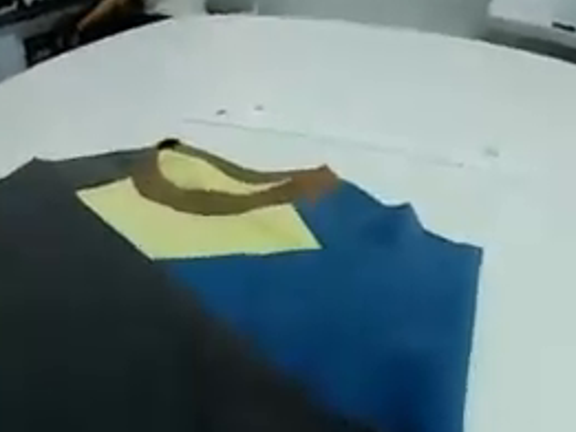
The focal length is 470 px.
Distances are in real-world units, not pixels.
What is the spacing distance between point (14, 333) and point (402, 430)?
0.546 ft

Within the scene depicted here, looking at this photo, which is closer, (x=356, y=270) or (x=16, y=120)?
(x=356, y=270)

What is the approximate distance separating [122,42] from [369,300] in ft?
2.461

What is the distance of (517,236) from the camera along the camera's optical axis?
0.239 meters

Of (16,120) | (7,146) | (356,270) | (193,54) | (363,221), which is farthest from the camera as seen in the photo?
(193,54)

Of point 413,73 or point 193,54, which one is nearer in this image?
point 413,73

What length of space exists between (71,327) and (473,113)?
0.386 m

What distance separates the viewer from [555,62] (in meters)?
0.720

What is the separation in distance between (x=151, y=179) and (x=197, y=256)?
0.300 ft

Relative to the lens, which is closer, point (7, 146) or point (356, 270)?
point (356, 270)

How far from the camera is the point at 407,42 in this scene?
715 mm

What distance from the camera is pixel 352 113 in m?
0.402

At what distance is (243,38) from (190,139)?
0.427 m

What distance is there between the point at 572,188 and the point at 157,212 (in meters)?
0.281

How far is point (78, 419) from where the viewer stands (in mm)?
143

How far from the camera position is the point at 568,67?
2.302 feet

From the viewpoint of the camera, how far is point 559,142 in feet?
1.217

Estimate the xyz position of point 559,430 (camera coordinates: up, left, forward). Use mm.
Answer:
(-77, -96, 134)

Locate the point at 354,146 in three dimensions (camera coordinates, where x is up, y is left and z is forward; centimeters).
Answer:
(5.2, -4.8, 34.0)

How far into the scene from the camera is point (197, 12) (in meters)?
1.947

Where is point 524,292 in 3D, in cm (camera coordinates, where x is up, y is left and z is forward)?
(-3.5, -11.2, 19.9)

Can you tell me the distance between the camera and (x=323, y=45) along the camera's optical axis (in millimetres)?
665

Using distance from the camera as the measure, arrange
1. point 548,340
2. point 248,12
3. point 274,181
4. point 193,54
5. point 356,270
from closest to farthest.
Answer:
point 548,340 < point 356,270 < point 274,181 < point 193,54 < point 248,12
